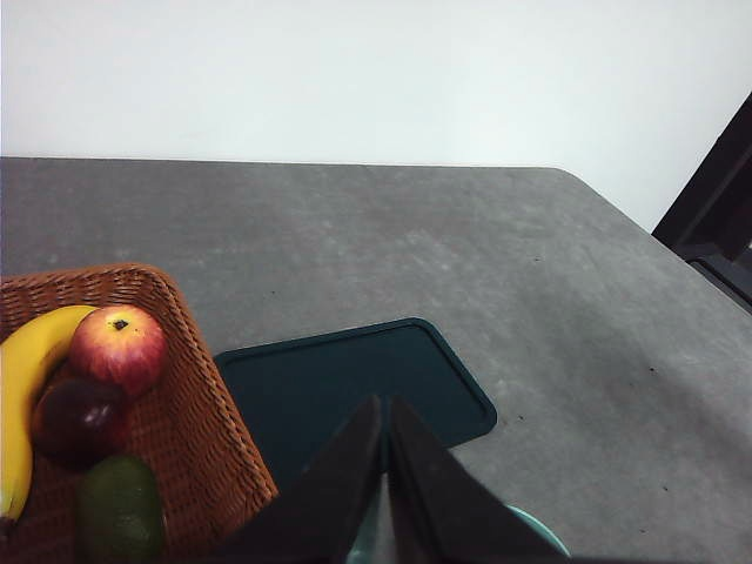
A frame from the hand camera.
If I tell the robot to shift its gripper leftward in the camera frame, will that help it reach the yellow banana at (32, 351)?
yes
Would the yellow banana at (32, 351) be in the half of this photo touching the neighbouring image if the neighbour went on the left?
yes
Which side should I shove the wicker basket at (189, 434) from, left or right, so it slides out of the frame across the more distant side edge?
left
